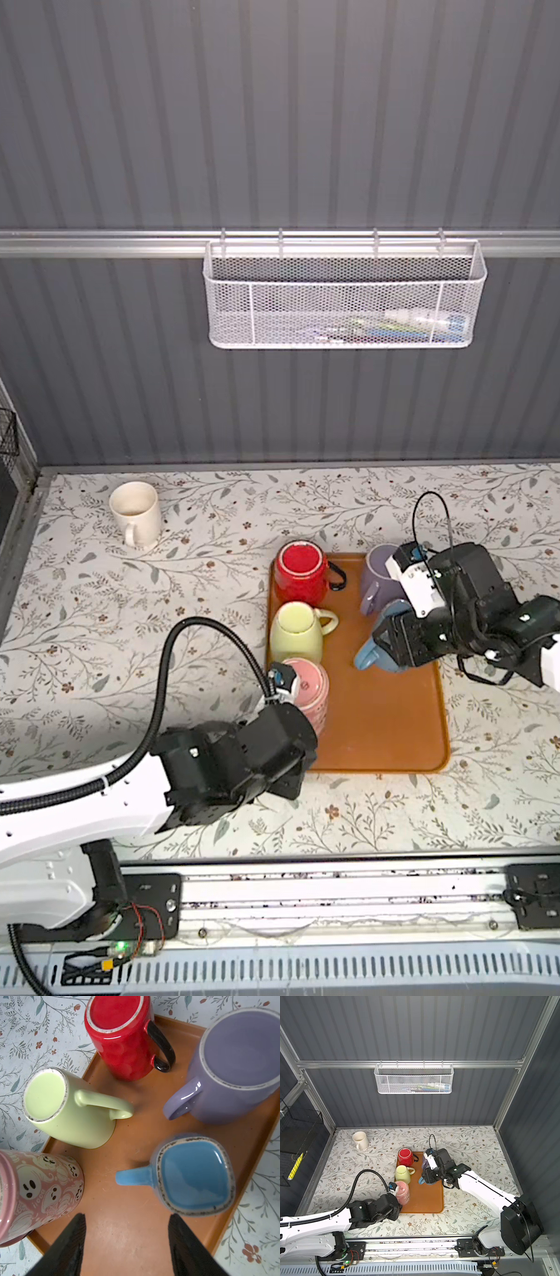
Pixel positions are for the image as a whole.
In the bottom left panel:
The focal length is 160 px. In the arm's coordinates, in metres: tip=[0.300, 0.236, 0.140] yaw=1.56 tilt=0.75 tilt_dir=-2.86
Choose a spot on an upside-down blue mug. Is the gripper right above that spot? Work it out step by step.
Upside-down blue mug: pixel (193, 1175)
Where the gripper would land: (150, 1195)
Offset right in the picture ≈ 0.043 m
Offset up in the picture ≈ 0.025 m
Picture right, in the arm's axes = (cos(yaw), sin(yaw)) = (cos(1.56), sin(1.56)) = (0.011, 1.000)
Picture up, in the arm's axes = (-sin(yaw), cos(yaw)) = (-1.000, 0.011)
Move = offset right × picture right + offset up × picture up = 0.043 × (0.011, 1.000) + 0.025 × (-1.000, 0.011) = (-0.025, 0.043) m
Target = tip + move = (0.300, 0.236) + (-0.025, 0.043) = (0.275, 0.279) m
Distance to move = √((-0.025)² + 0.043²) = 0.050 m
Lined up (within 0.02 m)? 0.050 ≥ 0.02, so no
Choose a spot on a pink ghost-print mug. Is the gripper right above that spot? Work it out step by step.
Pink ghost-print mug: pixel (8, 1197)
Where the gripper would land: (150, 1195)
Offset right in the picture ≈ -0.106 m
Offset up in the picture ≈ 0.009 m
Picture right, in the arm's axes = (cos(yaw), sin(yaw)) = (cos(1.56), sin(1.56)) = (0.011, 1.000)
Picture up, in the arm's axes = (-sin(yaw), cos(yaw)) = (-1.000, 0.011)
Move = offset right × picture right + offset up × picture up = -0.106 × (0.011, 1.000) + 0.009 × (-1.000, 0.011) = (-0.010, -0.106) m
Target = tip + move = (0.300, 0.236) + (-0.010, -0.106) = (0.290, 0.130) m
Distance to move = √((-0.010)² + (-0.106)²) = 0.106 m
Lined up (within 0.02 m)? 0.106 ≥ 0.02, so no
